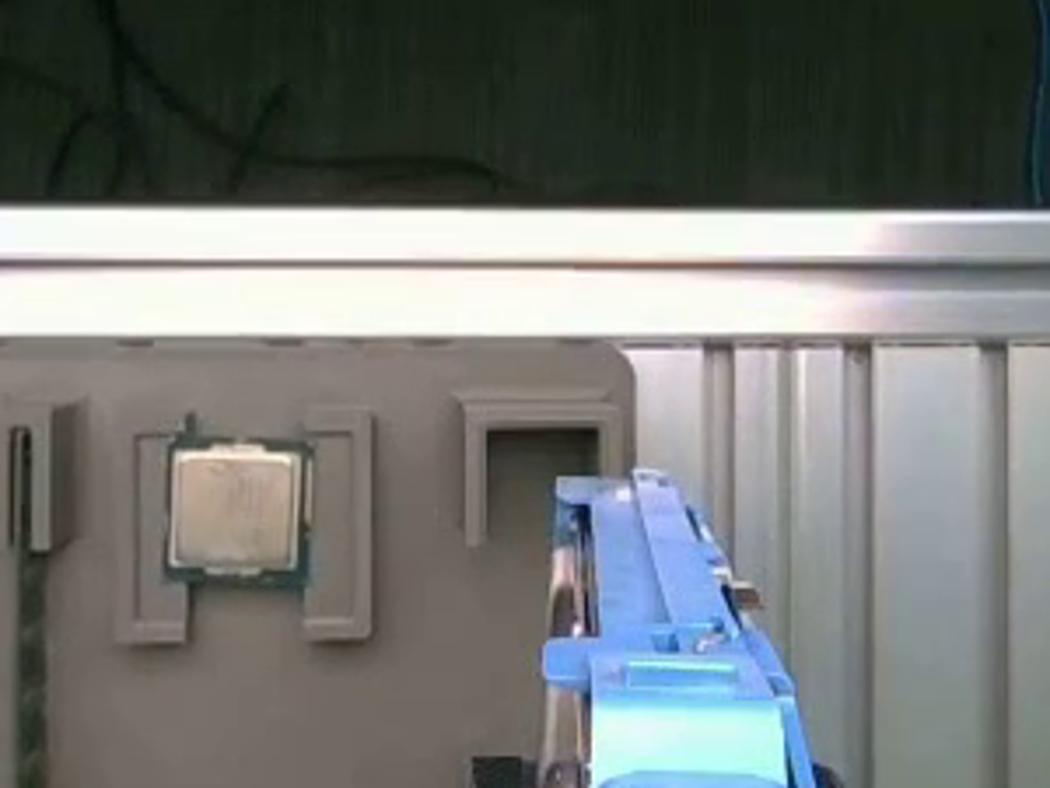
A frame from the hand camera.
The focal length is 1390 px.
<question>width of the processor at (236, 506)?</question>
<answer>35 millimetres</answer>
<question>How much distance lies between the grey tray at (400, 744) and the processor at (236, 506), point to point?</question>
<answer>78 millimetres</answer>
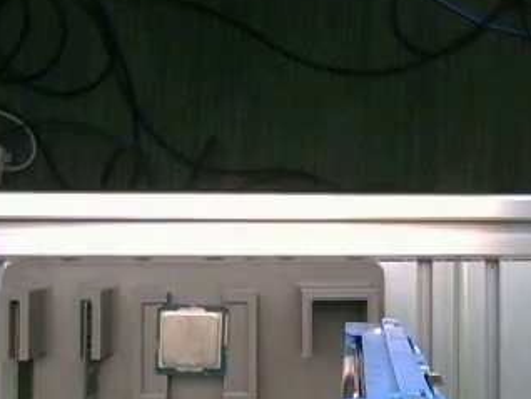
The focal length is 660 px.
<question>width of the chip at (191, 341)?</question>
<answer>36 millimetres</answer>
